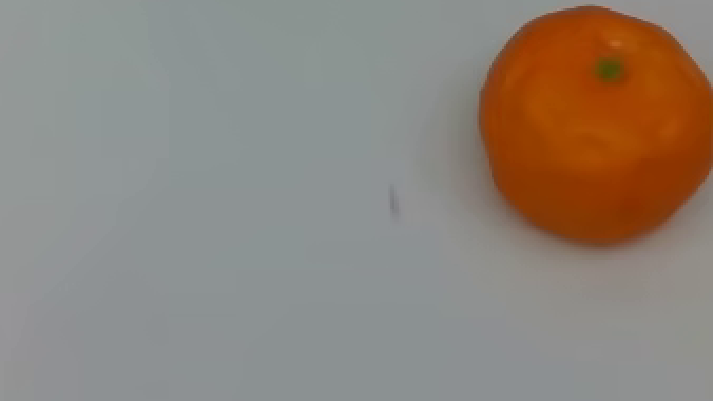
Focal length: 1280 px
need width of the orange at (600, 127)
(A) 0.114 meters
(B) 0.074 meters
B
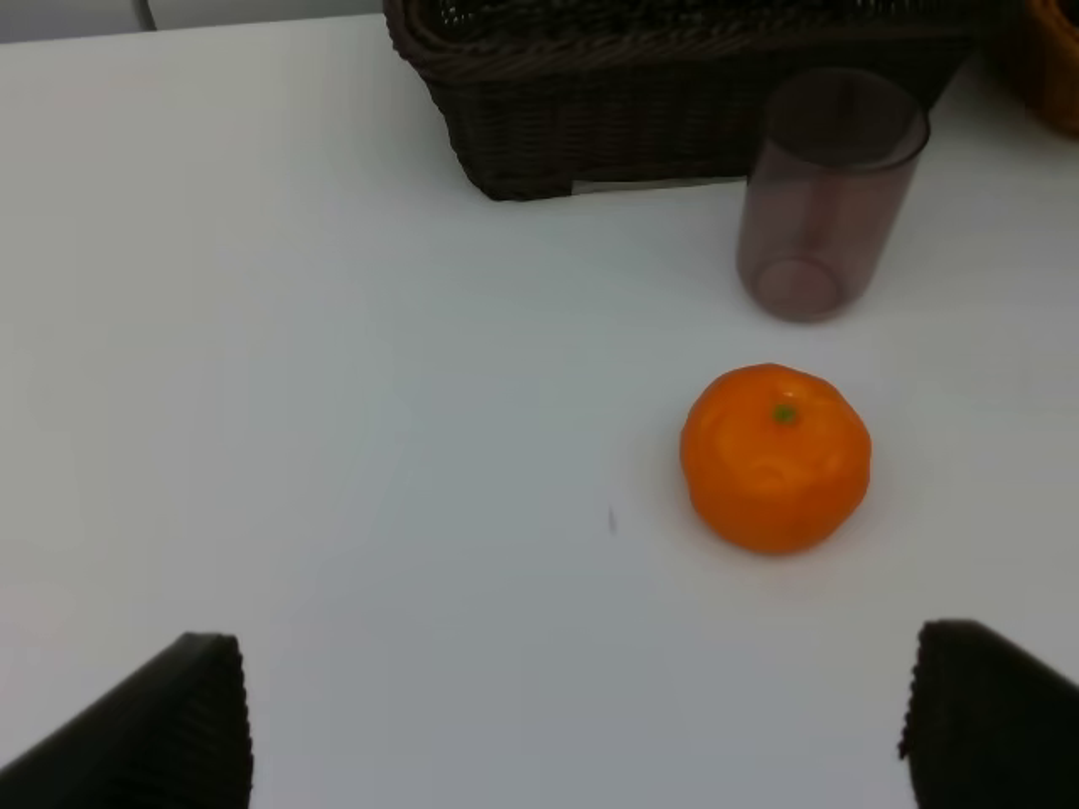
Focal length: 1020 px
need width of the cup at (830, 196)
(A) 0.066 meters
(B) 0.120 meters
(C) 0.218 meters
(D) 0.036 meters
A
